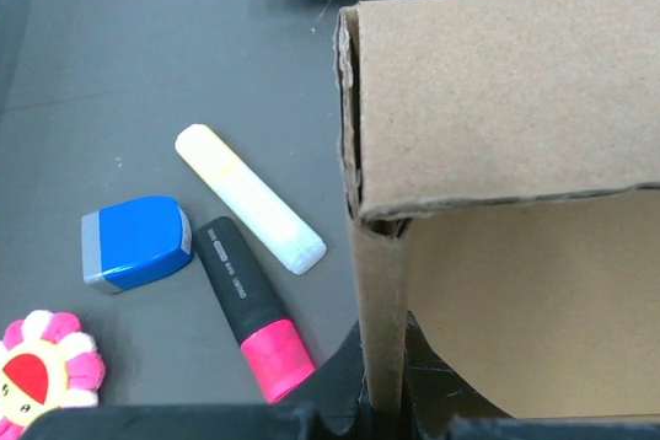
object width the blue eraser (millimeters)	56
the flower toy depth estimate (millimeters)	223
